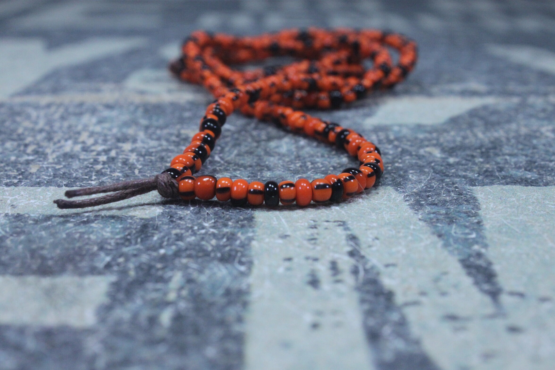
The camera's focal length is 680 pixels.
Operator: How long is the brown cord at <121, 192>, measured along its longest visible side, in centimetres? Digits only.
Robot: 2.4
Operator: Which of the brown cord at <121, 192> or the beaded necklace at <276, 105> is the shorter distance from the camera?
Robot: brown cord
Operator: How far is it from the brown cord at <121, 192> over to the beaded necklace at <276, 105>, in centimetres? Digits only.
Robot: 5.3
